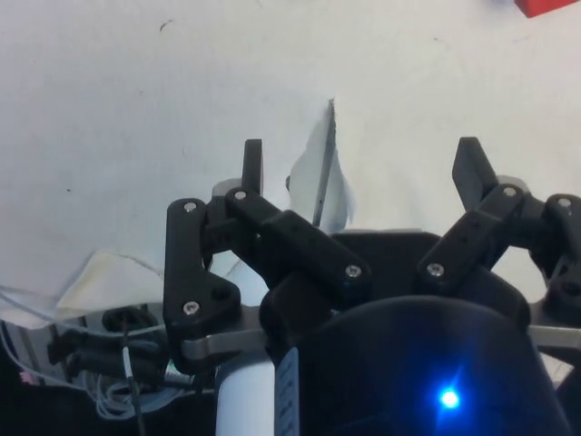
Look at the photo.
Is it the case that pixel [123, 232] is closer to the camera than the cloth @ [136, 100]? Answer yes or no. no
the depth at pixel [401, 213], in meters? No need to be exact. 0.60 meters
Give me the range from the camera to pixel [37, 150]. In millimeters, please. 543 millimeters
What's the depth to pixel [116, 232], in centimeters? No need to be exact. 62 centimeters
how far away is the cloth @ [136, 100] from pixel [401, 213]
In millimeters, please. 296 millimeters
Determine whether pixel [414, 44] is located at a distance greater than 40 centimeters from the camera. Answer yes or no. yes
